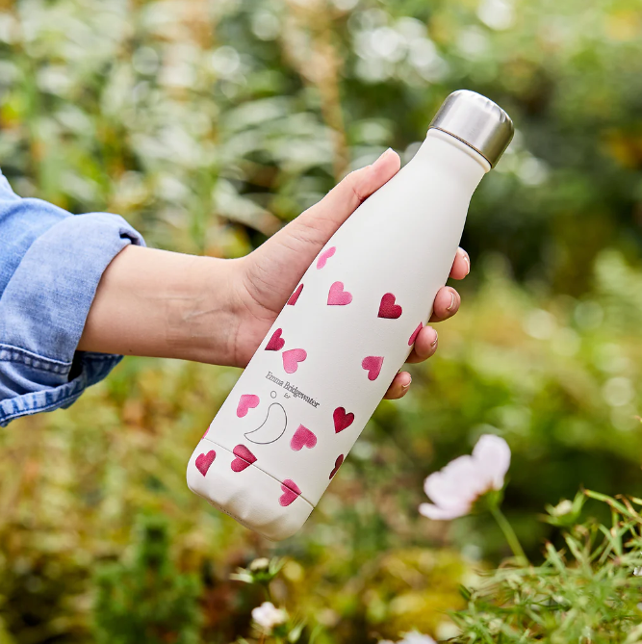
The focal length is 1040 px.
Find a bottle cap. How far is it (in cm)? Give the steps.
Pixel: (475, 123)
Endpoints: (443, 103), (507, 143)
Apparent size = √((507 − 443)² + (143 − 103)²) = 75 px
Physical size ≈ 4.0 cm
Depth = focal length × physical size / apparent size = 1040 × 4.0 / 75 = 55.5 cm
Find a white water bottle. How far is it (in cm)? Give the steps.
Pixel: (345, 329)
Endpoints: (229, 514), (491, 102)
Apparent size = √((491 − 229)² + (514 − 102)²) = 488 px
Physical size ≈ 25.2 cm
Depth = focal length × physical size / apparent size = 1040 × 25.2 / 488 = 53.7 cm
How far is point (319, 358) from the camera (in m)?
0.53
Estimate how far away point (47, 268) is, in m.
0.58
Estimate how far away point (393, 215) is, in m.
0.55
